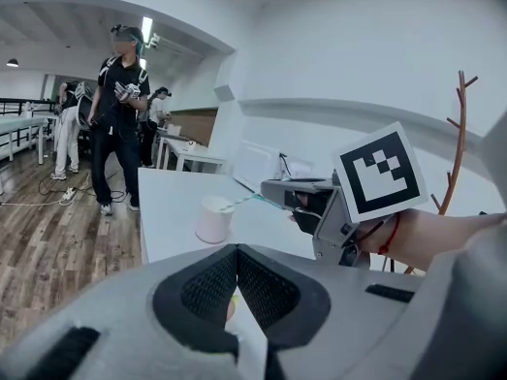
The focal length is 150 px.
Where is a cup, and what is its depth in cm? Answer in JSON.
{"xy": [214, 220], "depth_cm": 31.4}
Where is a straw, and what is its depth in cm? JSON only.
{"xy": [231, 205], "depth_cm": 35.0}
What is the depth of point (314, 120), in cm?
110.5
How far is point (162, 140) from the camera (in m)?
2.33
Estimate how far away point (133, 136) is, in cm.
112.0
